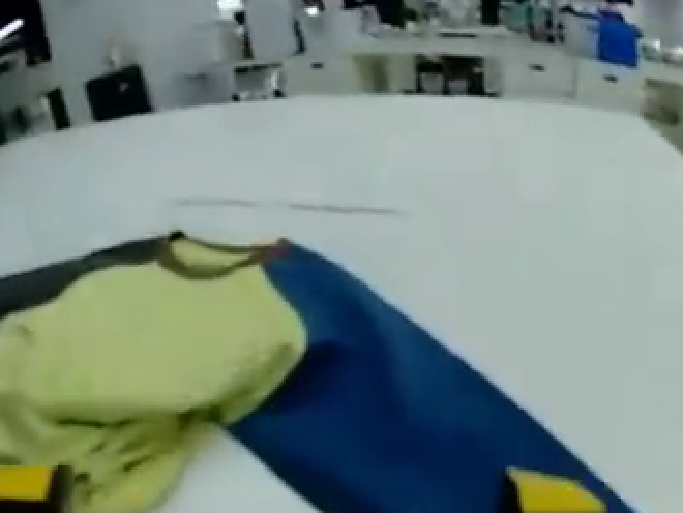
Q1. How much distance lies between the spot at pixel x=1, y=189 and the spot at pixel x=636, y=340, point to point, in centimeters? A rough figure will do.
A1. about 117 cm

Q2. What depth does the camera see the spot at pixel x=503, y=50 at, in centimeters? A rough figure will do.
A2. about 203 cm

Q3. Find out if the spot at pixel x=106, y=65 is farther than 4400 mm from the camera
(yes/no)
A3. no

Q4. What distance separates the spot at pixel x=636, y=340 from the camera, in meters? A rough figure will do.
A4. about 0.25 m

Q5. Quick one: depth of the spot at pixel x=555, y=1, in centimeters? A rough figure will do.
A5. about 452 cm

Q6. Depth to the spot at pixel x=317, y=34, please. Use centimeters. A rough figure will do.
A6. about 223 cm

